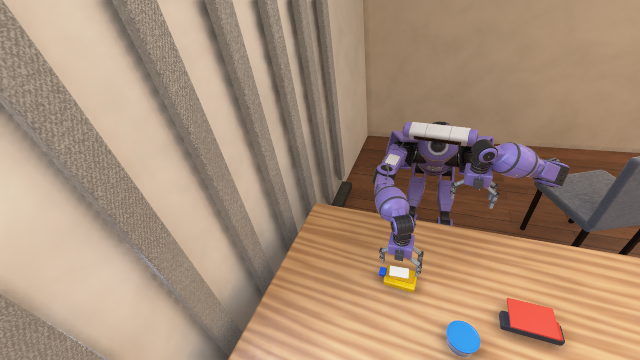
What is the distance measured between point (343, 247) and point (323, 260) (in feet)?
0.401

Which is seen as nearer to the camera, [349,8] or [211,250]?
[211,250]

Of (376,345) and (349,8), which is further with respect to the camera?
(349,8)

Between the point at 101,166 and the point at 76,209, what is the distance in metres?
0.144

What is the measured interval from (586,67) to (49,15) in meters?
3.546

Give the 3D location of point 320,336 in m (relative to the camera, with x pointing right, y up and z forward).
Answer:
(0.002, -0.605, 1.045)

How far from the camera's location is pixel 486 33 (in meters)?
2.520

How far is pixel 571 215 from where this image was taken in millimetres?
1639

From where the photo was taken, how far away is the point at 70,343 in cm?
64.8

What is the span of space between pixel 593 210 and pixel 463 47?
182.6 cm

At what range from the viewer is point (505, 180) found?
2619 millimetres

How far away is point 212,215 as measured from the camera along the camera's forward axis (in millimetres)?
1144

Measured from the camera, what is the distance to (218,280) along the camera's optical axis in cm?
123.0

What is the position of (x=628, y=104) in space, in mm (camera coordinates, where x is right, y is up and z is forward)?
(2814, 689, 2463)

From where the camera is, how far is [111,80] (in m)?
0.730

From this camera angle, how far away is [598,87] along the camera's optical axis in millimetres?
2466

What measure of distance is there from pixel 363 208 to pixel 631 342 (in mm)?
1821

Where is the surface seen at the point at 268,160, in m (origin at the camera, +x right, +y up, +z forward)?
(-0.256, 0.097, 1.343)

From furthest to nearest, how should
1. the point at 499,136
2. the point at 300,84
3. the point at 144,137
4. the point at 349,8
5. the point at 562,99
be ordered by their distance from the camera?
1. the point at 499,136
2. the point at 562,99
3. the point at 349,8
4. the point at 300,84
5. the point at 144,137

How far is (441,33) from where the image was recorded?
2647 millimetres

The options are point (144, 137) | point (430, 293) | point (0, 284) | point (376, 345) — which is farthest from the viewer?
point (430, 293)

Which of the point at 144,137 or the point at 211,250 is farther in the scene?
the point at 211,250

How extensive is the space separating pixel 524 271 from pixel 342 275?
764mm
